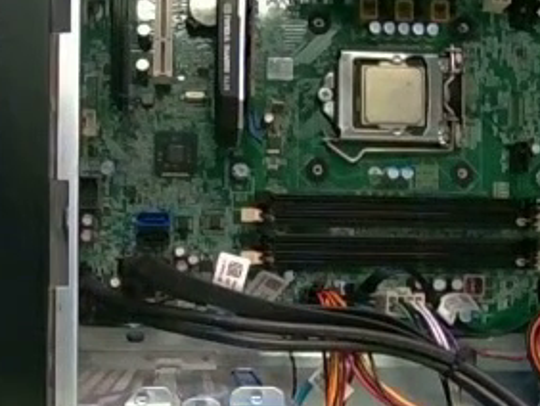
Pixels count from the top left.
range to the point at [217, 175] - 38.1 cm
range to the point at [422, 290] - 37.0 cm
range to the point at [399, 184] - 39.1 cm
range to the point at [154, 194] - 37.6 cm
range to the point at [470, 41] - 40.4 cm
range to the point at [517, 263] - 38.9 cm
